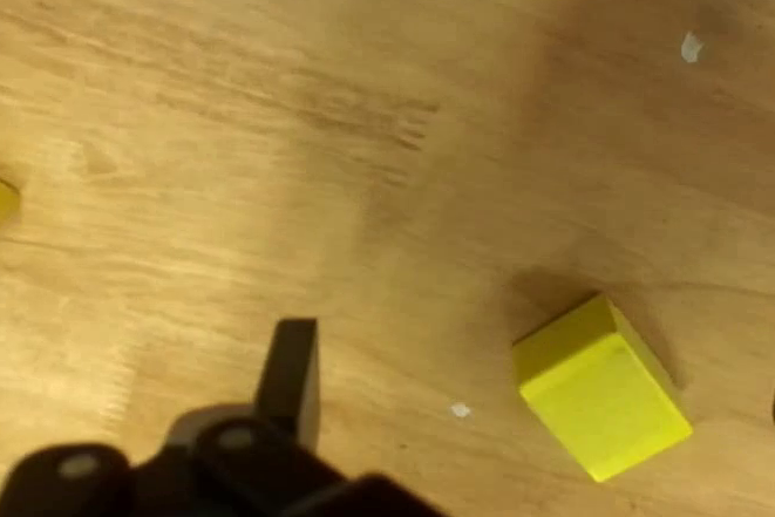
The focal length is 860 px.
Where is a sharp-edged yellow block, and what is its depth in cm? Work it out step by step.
Location: (605, 398)
Edge pixels: (552, 319), (642, 461)
Span in the image = √((642 − 552)² + (461 − 319)²) = 168 px
Real span ≈ 4.1 cm
Depth = focal length × real span / span in the image = 860 × 4.1 / 168 = 21.0 cm
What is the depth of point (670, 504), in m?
0.24
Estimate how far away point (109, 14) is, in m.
0.19
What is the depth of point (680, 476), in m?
0.24
